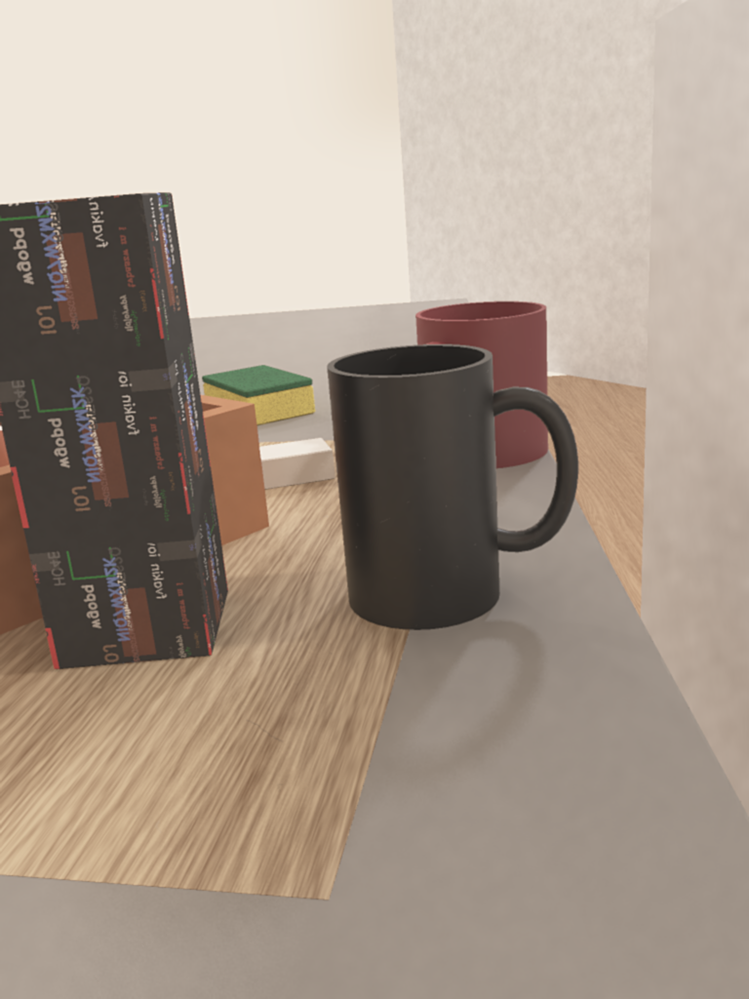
Input: checking depth order, the box near 296,463 or the sponge near 264,391 nearer the camera?
[a] the sponge
[b] the box
Output: [b]
Input: Is pixel 293,367 more in the foreground than the mug near 431,481?
[a] No
[b] Yes
Output: [a]
Input: What is the distance between the camera and pixel 585,502?
[a] 3074 mm
[b] 1931 mm
[c] 1214 mm
Output: [a]
Input: What depth would a depth sensor at the camera report for pixel 99,322?
[a] 1409 mm
[b] 343 mm
[c] 880 mm
[d] 549 mm
Output: [b]
Input: Can you tell how far pixel 84,379 is from the camera?
[a] 1412 mm
[b] 702 mm
[c] 349 mm
Output: [c]
Input: What depth would a depth sensor at the camera report for pixel 595,987?
[a] 151 mm
[b] 219 mm
Output: [b]
